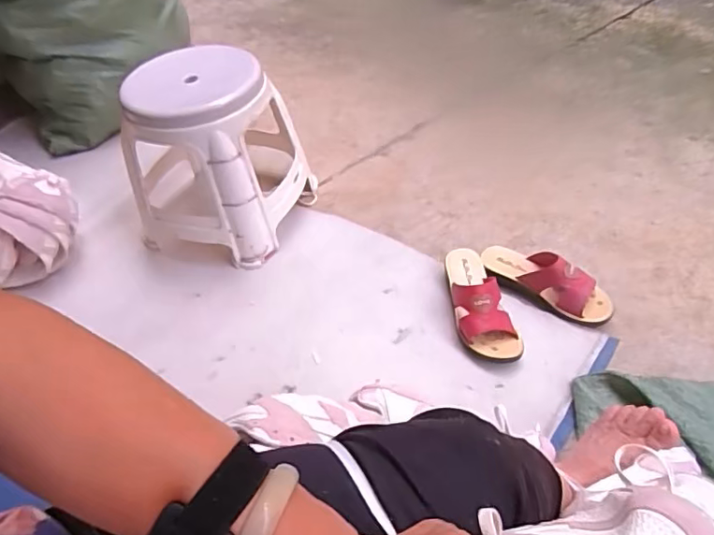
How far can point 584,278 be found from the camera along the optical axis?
2.926 feet

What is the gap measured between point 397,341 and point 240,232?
0.352 meters

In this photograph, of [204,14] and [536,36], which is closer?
[536,36]

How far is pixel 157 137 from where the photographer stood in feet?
2.967

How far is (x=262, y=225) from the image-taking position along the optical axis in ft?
3.373

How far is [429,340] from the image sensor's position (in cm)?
89.9

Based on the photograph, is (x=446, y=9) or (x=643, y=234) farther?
(x=446, y=9)

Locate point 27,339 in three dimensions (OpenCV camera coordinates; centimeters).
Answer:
(-14.4, 3.2, 24.1)

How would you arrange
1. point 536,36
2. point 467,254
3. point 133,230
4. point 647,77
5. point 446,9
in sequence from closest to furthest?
point 467,254
point 133,230
point 647,77
point 536,36
point 446,9

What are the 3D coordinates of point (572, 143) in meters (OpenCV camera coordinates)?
(0.486, -0.280, 1.244)

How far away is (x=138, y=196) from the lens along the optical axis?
1.035 meters

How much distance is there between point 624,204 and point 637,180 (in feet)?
0.307

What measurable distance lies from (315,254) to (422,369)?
0.322 m

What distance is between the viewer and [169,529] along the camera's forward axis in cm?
24.4

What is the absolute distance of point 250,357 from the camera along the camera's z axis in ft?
3.011

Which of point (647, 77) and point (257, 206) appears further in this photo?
point (647, 77)

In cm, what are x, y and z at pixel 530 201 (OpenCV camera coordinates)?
(34.5, -13.2, 109.8)

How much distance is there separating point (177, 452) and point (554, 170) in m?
1.088

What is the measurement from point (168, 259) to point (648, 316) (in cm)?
88.0

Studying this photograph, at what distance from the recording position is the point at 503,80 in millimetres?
1508

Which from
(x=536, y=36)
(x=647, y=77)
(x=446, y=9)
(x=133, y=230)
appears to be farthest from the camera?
(x=446, y=9)

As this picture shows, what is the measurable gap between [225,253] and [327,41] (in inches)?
36.17

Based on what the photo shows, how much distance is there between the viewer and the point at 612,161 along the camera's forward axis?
1173 millimetres
